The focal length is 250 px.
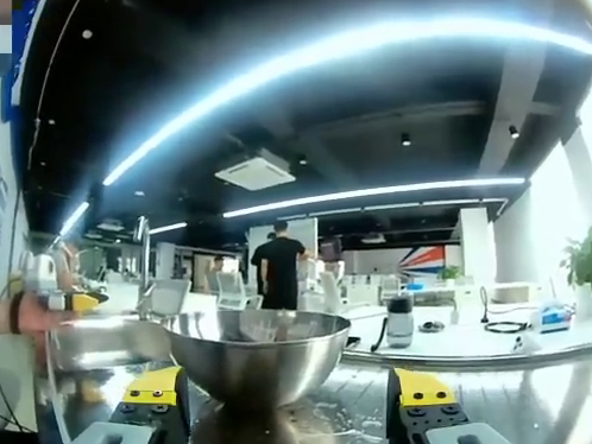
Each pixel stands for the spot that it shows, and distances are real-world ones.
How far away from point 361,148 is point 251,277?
2948 mm

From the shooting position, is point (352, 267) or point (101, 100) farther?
point (352, 267)

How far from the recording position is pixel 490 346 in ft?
1.406

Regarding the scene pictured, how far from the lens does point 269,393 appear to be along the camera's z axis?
0.173 metres

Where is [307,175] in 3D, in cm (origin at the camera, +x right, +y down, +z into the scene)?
(18.7, -77.3, 408.6)

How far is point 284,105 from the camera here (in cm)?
254.8

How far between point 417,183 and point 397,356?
14.569 ft

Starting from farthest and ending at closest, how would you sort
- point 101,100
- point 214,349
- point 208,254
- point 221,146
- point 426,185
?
point 208,254
point 426,185
point 221,146
point 101,100
point 214,349

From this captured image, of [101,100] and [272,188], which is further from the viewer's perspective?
[272,188]

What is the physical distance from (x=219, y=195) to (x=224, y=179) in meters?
0.606

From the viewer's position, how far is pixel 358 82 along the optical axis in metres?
2.198

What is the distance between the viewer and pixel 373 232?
5560mm

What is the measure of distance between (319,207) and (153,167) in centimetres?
316.8

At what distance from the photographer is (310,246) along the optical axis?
4.524m

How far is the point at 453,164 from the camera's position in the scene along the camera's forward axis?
347.6cm

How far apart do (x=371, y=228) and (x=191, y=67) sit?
4.794 m

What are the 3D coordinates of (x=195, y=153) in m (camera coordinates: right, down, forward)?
(-1.403, -0.994, 3.276)

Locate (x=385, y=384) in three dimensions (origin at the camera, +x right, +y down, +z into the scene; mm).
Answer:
(119, 206, 260)

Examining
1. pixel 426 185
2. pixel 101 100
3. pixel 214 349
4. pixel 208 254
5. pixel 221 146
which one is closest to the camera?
pixel 214 349

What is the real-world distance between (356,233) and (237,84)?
4.389 m

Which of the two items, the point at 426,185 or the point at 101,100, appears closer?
the point at 101,100

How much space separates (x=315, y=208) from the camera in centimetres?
505.7

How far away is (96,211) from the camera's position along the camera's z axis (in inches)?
172.38
